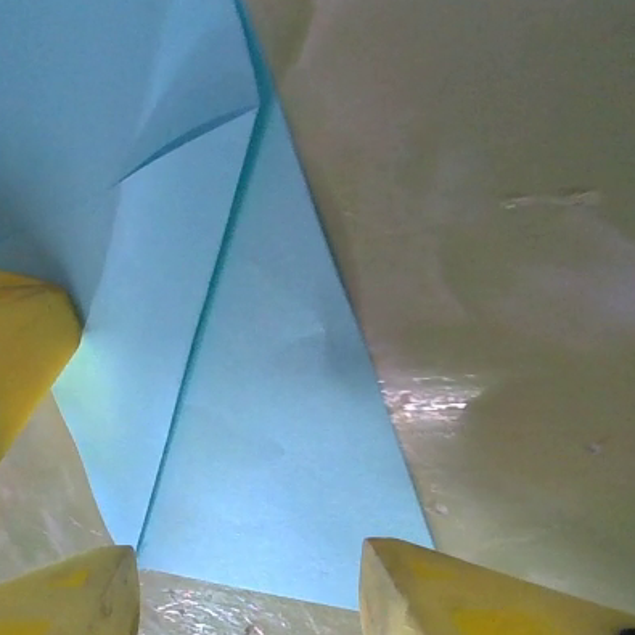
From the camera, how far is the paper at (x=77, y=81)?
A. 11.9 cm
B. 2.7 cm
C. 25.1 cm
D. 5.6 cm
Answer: A. 11.9 cm
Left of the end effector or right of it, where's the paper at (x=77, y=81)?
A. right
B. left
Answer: B. left
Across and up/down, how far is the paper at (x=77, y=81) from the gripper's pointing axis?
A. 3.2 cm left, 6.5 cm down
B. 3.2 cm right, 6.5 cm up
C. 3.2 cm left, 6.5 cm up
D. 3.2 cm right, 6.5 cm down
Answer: C. 3.2 cm left, 6.5 cm up
